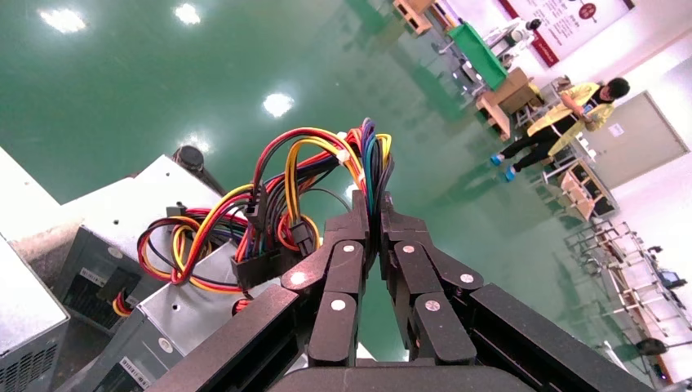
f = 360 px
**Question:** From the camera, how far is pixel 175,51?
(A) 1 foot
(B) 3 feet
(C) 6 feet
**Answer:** C

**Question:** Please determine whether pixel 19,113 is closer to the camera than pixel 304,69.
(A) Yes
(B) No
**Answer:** A

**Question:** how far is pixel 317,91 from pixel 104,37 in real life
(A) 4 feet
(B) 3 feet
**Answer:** A

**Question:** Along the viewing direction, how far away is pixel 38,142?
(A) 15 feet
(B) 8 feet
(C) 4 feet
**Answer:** C

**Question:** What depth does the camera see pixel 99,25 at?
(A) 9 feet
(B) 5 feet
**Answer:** B

